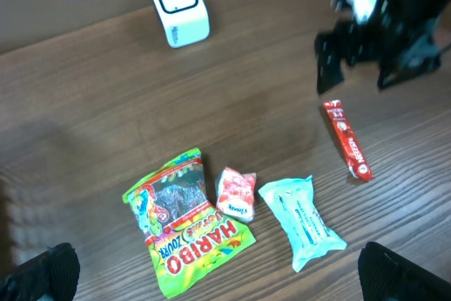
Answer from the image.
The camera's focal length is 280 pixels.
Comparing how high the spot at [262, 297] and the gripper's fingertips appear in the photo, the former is lower.
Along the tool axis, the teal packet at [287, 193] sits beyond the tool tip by 27 centimeters.
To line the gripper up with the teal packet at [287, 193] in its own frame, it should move 10 centimeters to the right and 15 centimeters down.
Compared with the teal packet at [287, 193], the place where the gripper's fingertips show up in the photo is lower.
